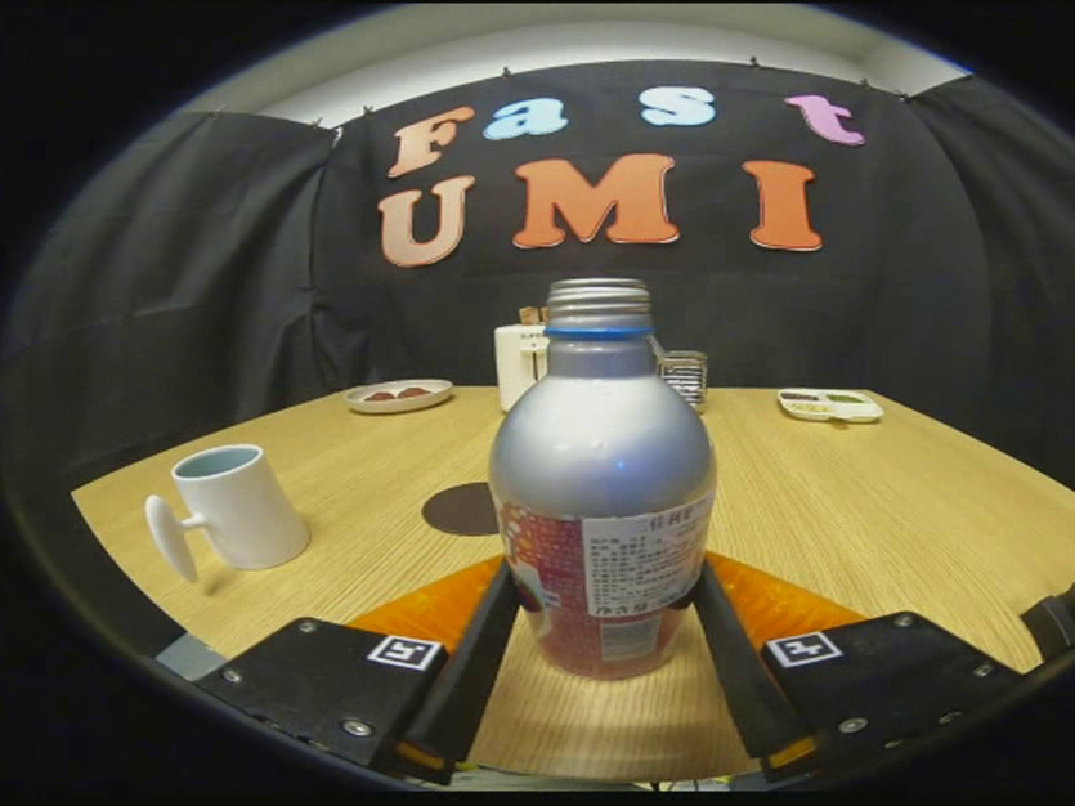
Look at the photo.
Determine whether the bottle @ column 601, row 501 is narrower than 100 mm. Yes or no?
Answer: yes
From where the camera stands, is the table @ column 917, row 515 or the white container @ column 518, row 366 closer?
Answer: table
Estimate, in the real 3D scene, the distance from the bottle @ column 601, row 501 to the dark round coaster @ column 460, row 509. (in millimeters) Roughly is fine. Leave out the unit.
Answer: 279
